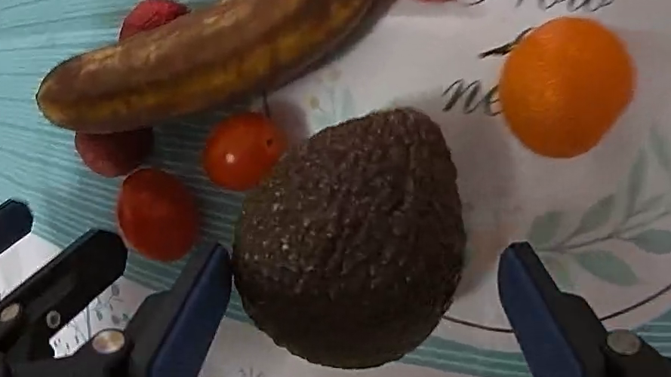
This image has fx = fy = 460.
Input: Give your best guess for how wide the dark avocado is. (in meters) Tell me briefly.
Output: About 0.060 m.
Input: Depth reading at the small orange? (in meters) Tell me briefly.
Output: Roughly 0.107 m from the viewpoint.
